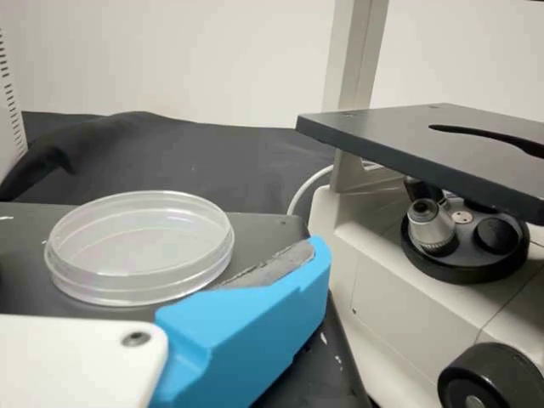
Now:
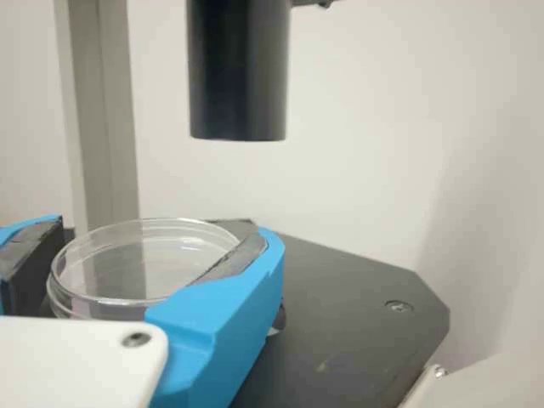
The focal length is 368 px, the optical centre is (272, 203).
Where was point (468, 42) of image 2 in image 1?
out of view
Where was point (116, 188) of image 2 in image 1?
[361, 86]
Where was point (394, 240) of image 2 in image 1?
out of view
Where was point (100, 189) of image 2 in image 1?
[351, 85]
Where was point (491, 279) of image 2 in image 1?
out of view
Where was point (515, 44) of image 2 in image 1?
out of view
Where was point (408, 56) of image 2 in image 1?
out of view
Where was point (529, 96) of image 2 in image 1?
out of view
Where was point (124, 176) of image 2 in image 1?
[368, 76]
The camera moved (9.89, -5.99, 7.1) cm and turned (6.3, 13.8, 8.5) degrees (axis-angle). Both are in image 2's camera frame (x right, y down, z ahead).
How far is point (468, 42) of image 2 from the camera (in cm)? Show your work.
In image 1: out of view, so can't triangulate
Depth by eye ≈ 26.9 cm
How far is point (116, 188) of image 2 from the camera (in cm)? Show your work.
In image 1: (361, 86)
Lens distortion: small
Without the rotation = (361, 86) rotated by (-6.3, -13.8, -8.5) degrees = (255, 127)
Shift in x = 255 - 116 = 139 px
Pixels from centre = 255 - 272 = -17 px
Depth = (focal length * move right - pixels from centre * move ahead) / shift = (368 * 9.89 - (-17) * 7.1) / 139 = (3639.52 - (-120.7)) / 139 = 3760.22 / 139 = 27.1 cm
